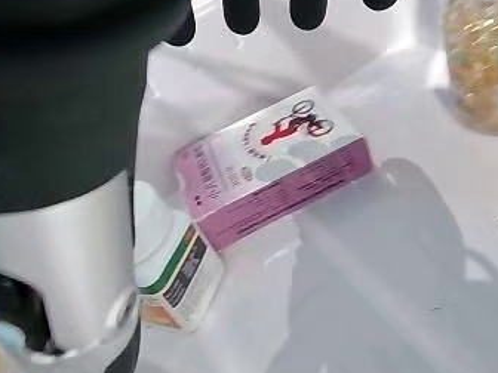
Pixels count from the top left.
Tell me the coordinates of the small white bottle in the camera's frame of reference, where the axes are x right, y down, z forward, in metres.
(-0.049, 0.066, 0.209)
